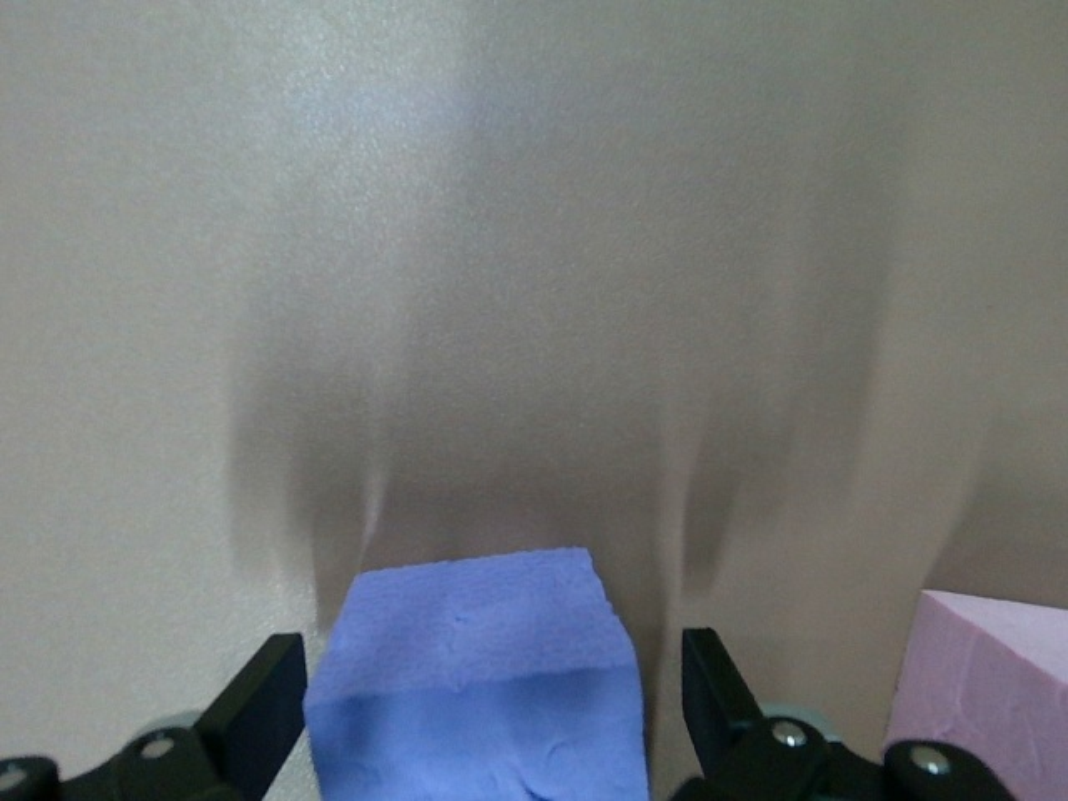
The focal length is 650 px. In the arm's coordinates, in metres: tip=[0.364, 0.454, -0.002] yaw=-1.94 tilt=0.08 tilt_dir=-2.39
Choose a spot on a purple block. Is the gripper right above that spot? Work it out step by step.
Purple block: at (476, 680)
Where the gripper would land: (495, 633)
Offset right in the image ≈ -0.003 m
Offset up in the image ≈ 0.024 m (measured in the arm's xy plane; from this camera angle, the point appears below the landing spot)
Image right, in the arm's axes = (cos(yaw), sin(yaw)) = (cos(-1.94), sin(-1.94)) = (-0.361, -0.933)
Image up, in the arm's axes = (-sin(yaw), cos(yaw)) = (0.933, -0.361)
Move = offset right × image right + offset up × image up = -0.003 × (-0.361, -0.933) + 0.024 × (0.933, -0.361) = (0.023, -0.006) m
New position = tip + move = (0.364, 0.454) + (0.023, -0.006) = (0.387, 0.448) m
Length of the move = √(0.023² + (-0.006)²) = 0.024 m
Lined up (within 0.02 m)? 0.024 ≥ 0.02, so no
